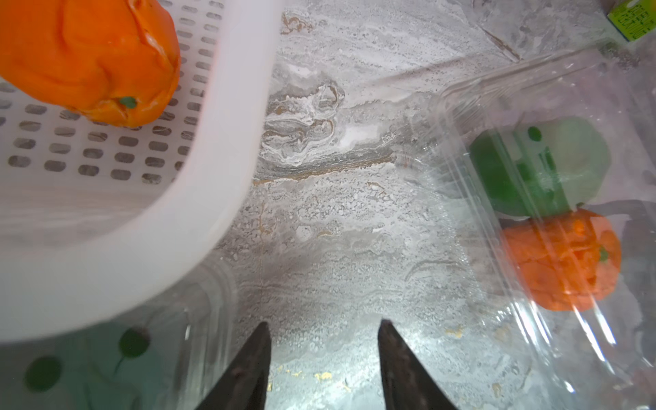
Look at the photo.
A string stretched from the basket at (198,319) to point (580,146) would measure 24.4 centimeters.
Measured from the camera, point (337,171) is 16.8 centimeters away.
The direct distance between point (588,53) and point (145,339) works out to 47.1 centimeters.
Measured from the camera, the basket at (198,319) is 13.3 centimeters away.
From the lens, point (171,336) is about 12.9 centimeters away.
Point (582,105) is at a depth of 23.8 centimeters.
Going straight from point (337,171) to point (171,336) covers 13.7 centimeters.
